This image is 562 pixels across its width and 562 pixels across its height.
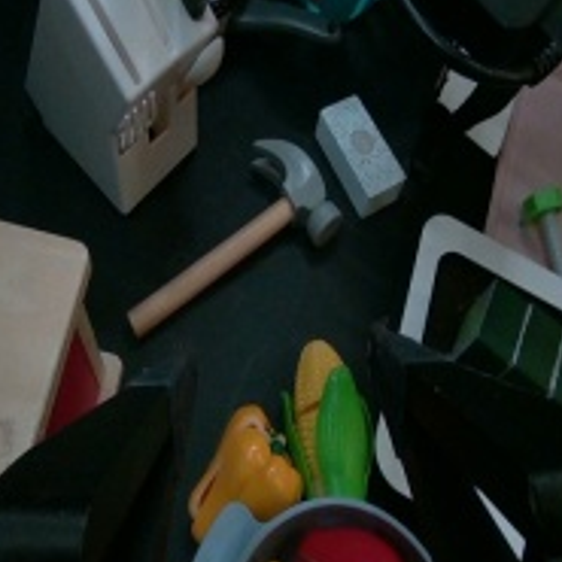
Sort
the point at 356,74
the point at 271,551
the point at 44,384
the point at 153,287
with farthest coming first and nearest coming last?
the point at 356,74, the point at 153,287, the point at 271,551, the point at 44,384

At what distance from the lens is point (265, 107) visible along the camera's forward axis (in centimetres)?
35.9

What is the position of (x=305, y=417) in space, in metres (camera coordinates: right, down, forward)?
(0.013, 0.055, 0.254)

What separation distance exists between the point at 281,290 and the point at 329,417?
0.263ft

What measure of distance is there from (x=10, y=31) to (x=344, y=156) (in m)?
0.26

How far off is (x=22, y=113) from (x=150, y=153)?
0.354ft

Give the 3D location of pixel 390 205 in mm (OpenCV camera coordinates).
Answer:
(78, -41, 343)

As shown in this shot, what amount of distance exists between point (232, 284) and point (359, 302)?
0.08m

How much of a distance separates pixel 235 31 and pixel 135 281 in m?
0.17

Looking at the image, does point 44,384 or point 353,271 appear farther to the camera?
point 353,271

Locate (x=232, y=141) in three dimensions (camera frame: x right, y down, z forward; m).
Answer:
(-0.035, -0.076, 0.343)

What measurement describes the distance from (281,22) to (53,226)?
0.20 metres

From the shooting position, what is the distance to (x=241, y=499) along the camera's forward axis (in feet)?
0.76

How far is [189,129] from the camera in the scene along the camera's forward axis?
0.32m

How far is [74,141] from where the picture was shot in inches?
11.56

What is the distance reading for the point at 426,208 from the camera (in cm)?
34.6

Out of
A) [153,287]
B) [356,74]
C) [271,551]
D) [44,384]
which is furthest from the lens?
[356,74]

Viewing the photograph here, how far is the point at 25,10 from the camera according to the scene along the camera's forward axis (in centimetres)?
35.9

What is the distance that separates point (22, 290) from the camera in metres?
0.18

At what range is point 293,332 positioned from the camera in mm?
296

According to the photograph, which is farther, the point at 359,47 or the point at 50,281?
the point at 359,47

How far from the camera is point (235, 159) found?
1.107 feet

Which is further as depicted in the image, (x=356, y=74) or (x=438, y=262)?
(x=356, y=74)
